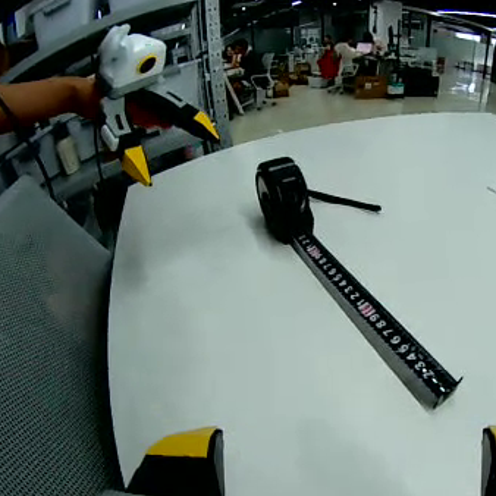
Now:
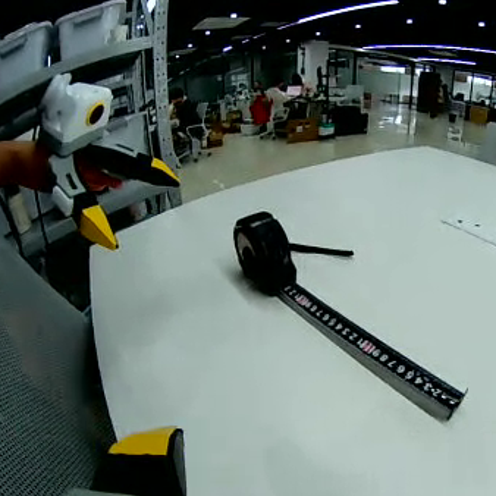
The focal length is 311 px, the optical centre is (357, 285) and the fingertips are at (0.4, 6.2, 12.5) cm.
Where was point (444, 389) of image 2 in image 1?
[437, 372]
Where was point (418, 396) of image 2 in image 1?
[407, 375]
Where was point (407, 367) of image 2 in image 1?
[403, 339]
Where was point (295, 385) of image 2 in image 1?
[283, 339]
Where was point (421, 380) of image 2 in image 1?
[415, 357]
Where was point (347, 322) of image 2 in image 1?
[351, 279]
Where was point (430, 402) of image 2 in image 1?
[418, 384]
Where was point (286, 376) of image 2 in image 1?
[277, 328]
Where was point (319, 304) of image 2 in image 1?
[328, 257]
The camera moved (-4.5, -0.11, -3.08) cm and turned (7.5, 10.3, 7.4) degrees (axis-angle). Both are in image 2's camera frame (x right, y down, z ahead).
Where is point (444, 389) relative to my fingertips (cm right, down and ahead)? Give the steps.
Match in image 1: (437, 372)
Lens distortion: small
With the camera's turn undone = (437, 372) rotated by (-7.5, -10.3, -7.4) degrees = (395, 406)
Shift in x = 395 − 444 = -49 px
Pixels from centre = 395 − 357 = 38 px
Depth = (focal length × move right − pixels from centre × move ahead) / shift = (311 × (-4.5) − 38 × (-3.08)) / (-49) = (-1399.5 − (-117.04)) / (-49) = -1282.46 / (-49) = 26.2 cm
Right of the camera ≈ 7.8 cm
Down from the camera ≈ 9.4 cm
From the fingertips = (right, down, depth) − fingertips = (7.8, 9.4, 26.2) − (0.4, 6.2, 12.5) = (7.4, 3.2, 13.7) cm
Between the fingers? no
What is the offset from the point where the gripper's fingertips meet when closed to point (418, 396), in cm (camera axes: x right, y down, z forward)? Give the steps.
Match in image 1: (407, 375)
Lens distortion: small
With the camera's turn undone = (407, 375) rotated by (-7.5, -10.3, -7.4) degrees = (366, 415)
Shift in x = 366 − 418 = -52 px
Pixels from centre = 366 − 357 = 9 px
Depth = (focal length × move right − pixels from centre × move ahead) / shift = (311 × (-4.5) − 9 × (-3.08)) / (-52) = (-1399.5 − (-27.72)) / (-52) = -1371.78 / (-52) = 26.4 cm
Right of the camera ≈ 5.5 cm
Down from the camera ≈ 10.0 cm
From the fingertips = (right, down, depth) − fingertips = (5.5, 10.0, 26.4) − (0.4, 6.2, 12.5) = (5.1, 3.8, 13.9) cm
Between the fingers? no
